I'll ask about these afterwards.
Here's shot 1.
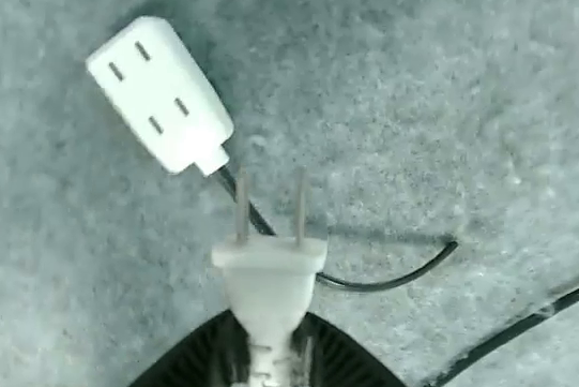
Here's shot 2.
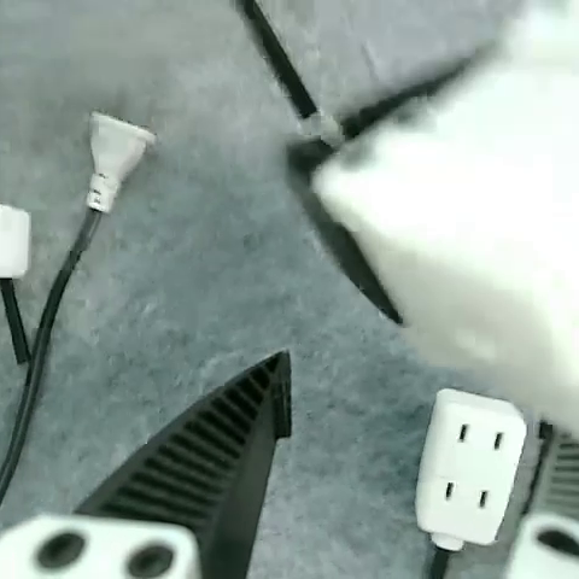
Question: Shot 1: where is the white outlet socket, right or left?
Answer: Left.

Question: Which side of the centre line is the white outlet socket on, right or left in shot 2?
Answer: Right.

